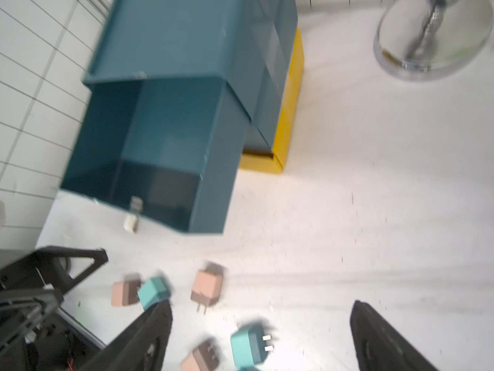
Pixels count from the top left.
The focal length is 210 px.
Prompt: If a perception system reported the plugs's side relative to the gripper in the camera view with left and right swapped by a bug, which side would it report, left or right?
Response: right

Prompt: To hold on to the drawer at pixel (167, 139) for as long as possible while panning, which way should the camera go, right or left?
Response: left

